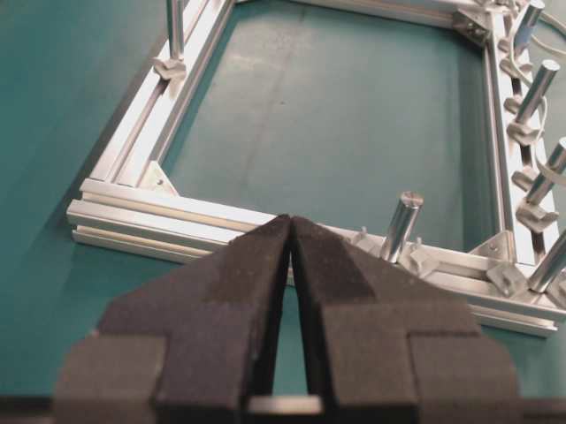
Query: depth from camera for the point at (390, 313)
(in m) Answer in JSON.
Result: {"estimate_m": 0.082}
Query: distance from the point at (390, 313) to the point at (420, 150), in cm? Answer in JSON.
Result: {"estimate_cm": 37.5}
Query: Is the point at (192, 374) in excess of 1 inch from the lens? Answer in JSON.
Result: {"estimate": true}
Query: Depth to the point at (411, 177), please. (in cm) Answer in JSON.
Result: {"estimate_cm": 41.9}
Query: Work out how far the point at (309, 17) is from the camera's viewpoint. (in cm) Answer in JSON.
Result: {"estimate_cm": 55.4}
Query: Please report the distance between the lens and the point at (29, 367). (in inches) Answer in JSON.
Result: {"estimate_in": 11.8}
